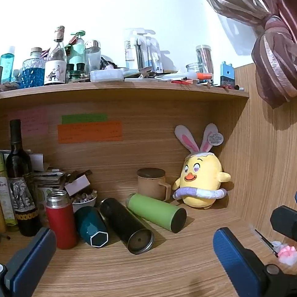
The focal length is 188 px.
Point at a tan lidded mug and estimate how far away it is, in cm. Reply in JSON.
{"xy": [152, 183], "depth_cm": 56.4}
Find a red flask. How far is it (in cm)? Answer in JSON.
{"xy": [61, 219], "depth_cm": 36.6}
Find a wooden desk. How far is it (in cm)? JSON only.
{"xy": [119, 290], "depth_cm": 27.9}
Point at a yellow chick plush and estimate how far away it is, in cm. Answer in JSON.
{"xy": [202, 181], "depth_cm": 53.1}
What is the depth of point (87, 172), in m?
0.574
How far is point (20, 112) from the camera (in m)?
0.506
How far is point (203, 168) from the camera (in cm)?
53.9
